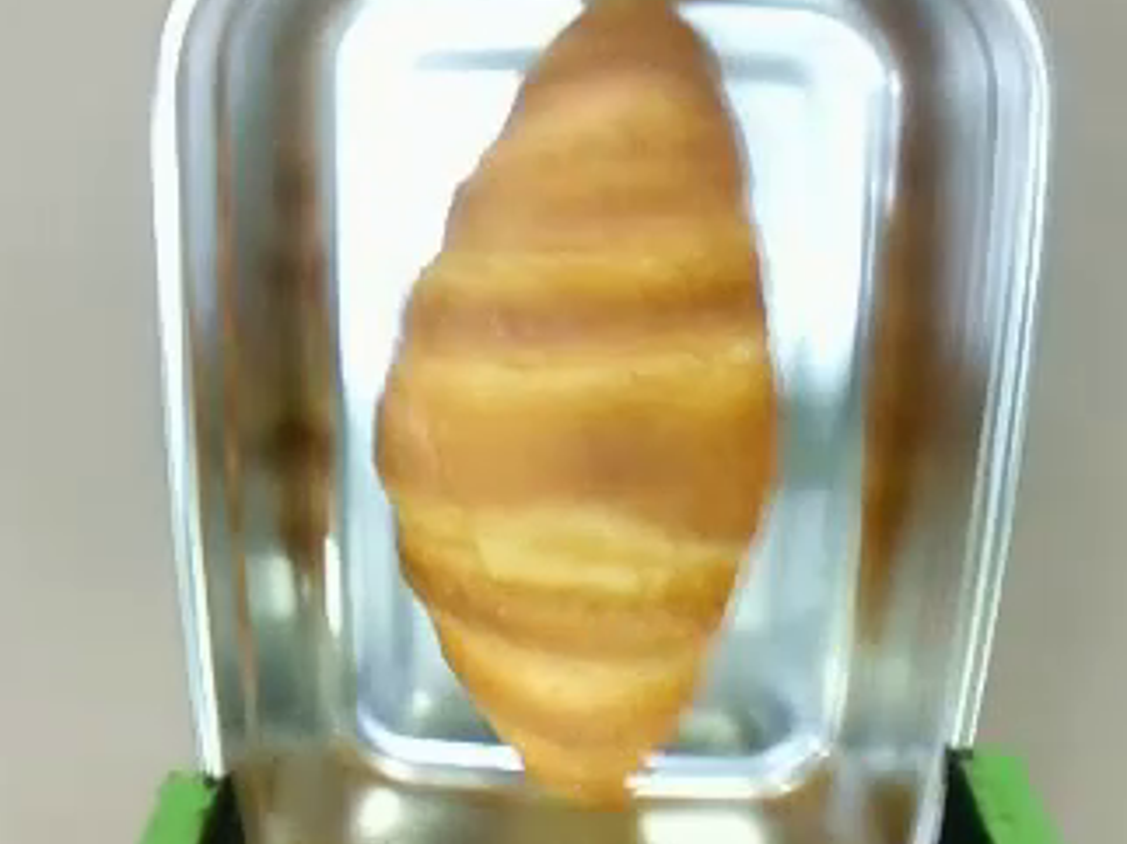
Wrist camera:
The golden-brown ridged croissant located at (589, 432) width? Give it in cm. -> around 6.3 cm
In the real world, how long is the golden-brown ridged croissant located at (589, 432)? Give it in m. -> around 0.128 m
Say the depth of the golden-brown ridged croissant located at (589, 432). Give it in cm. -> around 19.1 cm
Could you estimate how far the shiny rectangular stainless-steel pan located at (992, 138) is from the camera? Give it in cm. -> around 17.6 cm
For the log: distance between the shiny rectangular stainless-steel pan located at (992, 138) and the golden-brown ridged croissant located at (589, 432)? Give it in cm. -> around 7.6 cm
